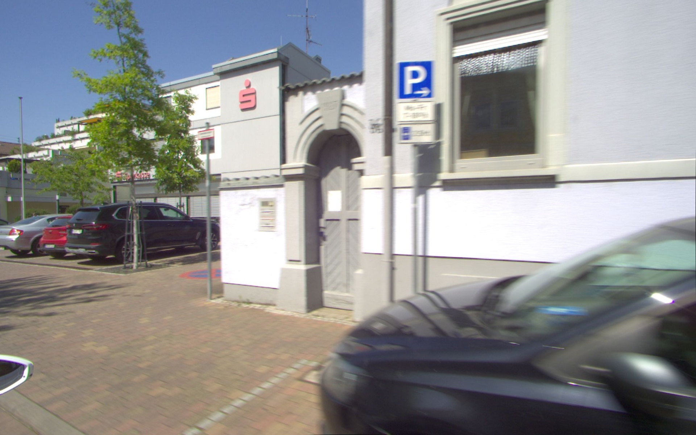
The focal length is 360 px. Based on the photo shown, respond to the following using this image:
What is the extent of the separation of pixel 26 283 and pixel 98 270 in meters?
1.54

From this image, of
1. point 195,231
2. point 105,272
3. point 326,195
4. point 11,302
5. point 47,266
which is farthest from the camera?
point 195,231

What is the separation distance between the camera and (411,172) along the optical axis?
435 cm

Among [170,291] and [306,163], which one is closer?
[306,163]

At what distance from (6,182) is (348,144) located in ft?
135

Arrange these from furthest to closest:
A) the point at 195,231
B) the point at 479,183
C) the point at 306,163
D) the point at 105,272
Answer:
the point at 195,231, the point at 105,272, the point at 306,163, the point at 479,183

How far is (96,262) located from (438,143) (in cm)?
1062

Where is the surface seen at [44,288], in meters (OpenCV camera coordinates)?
(-5.96, 1.21, 6.98)

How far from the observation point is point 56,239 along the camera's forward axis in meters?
11.5

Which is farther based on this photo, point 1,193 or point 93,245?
point 1,193

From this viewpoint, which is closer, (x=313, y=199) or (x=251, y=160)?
(x=313, y=199)

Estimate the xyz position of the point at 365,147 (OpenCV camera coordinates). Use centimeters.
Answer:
(23, -100, 482)

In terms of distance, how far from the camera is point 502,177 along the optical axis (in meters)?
3.89

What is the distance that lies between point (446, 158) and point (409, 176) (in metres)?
0.48

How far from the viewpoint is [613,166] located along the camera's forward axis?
3.47m

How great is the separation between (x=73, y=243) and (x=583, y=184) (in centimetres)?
1235

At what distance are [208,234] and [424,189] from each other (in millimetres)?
10925

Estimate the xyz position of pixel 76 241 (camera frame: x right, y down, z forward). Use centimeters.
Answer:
(-779, 49, 1020)

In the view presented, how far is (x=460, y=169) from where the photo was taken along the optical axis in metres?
4.31

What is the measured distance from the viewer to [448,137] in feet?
13.7

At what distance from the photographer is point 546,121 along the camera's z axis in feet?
12.7

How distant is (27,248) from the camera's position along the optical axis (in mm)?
13601

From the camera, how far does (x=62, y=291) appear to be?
6.69m
